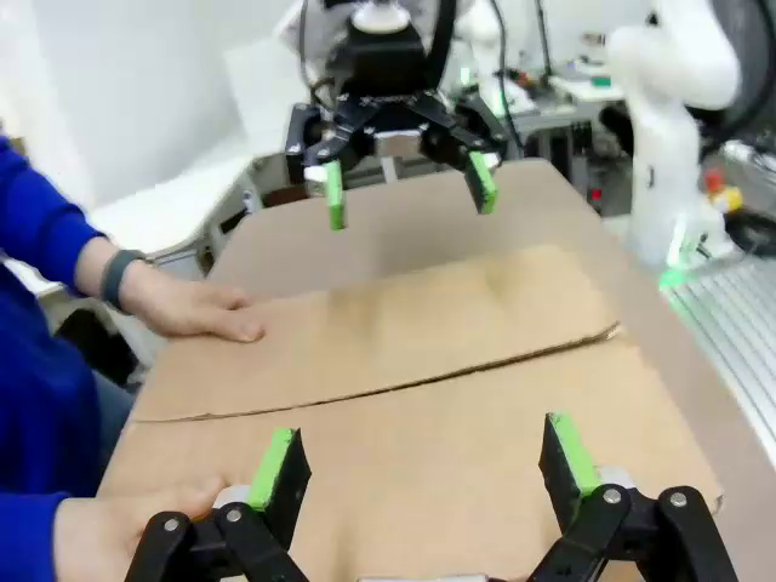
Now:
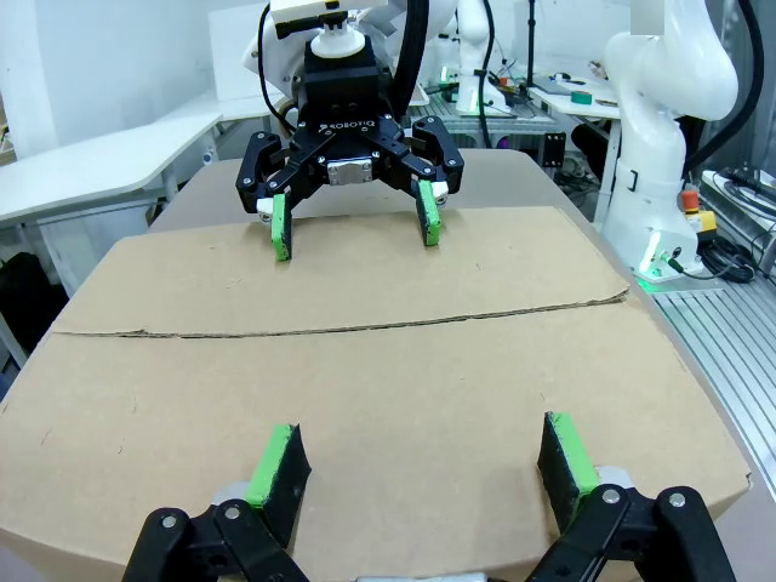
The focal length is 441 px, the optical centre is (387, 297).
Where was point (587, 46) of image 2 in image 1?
[599, 24]
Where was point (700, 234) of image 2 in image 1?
[726, 215]
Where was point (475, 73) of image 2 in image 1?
[494, 74]
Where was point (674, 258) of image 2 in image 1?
[702, 244]
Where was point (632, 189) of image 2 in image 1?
[651, 184]
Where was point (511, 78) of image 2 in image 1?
[530, 71]
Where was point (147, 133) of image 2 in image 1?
[184, 185]
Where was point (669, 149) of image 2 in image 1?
[682, 140]
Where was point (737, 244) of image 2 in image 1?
[765, 217]
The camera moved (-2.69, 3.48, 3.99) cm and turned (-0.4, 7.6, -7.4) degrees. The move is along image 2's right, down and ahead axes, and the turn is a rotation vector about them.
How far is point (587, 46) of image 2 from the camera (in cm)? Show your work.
Match in image 1: (599, 24)
Lens distortion: too large to triangulate
Depth by eye ~ 235.8 cm
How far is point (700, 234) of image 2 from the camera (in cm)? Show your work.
Match in image 1: (726, 215)
Lens distortion: too large to triangulate
Depth by eye ~ 69.7 cm
